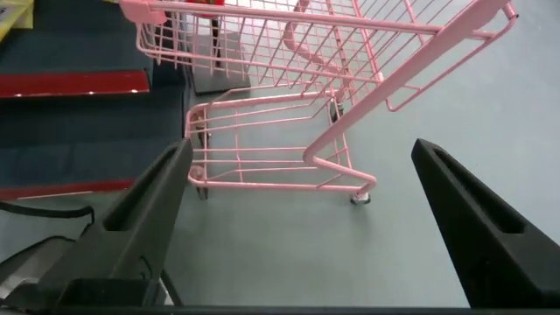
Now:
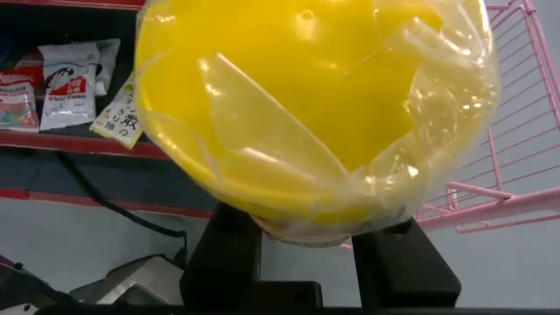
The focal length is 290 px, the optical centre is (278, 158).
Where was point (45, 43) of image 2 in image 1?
out of view
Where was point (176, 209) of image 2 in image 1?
[75, 184]
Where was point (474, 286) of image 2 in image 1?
[400, 201]
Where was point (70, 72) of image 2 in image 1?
out of view
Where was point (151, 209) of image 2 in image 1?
[40, 191]
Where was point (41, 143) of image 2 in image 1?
out of view
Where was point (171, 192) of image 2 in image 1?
[63, 165]
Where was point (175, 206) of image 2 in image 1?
[73, 181]
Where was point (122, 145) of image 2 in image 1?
out of view
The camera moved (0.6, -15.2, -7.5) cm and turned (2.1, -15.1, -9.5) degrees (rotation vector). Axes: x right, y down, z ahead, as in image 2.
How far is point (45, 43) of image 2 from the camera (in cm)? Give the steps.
Same point in image 1: out of view, so can't triangulate
Depth ≈ 81.1 cm
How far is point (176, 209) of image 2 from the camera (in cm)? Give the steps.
Same point in image 1: (75, 184)
Lens distortion: small
Corrected for the turn = (75, 184) rotated by (-2.1, 15.1, 9.5) degrees = (171, 167)
Parallax in y = 167 - 209 = -42 px
Pixels from centre = 167 - 158 = 9 px
Depth = (focal length · move down - pixels from centre · move ahead) / parallax = (290 · (-15.2) - 9 · (-7.5)) / (-42) = (-4408 - (-67.5)) / (-42) = -4340.5 / (-42) = 103.3 cm
